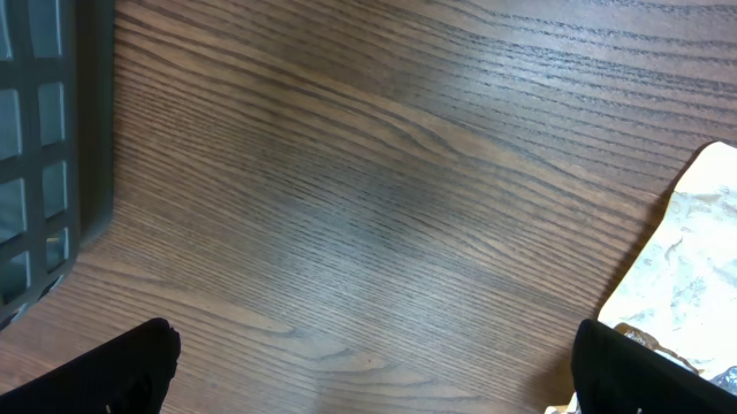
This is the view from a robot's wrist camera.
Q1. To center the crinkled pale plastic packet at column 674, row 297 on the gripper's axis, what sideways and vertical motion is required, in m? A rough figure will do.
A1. 0.16 meters to the right, 0.05 meters down

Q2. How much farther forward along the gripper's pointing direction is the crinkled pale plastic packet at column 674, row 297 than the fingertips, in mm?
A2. 82 millimeters

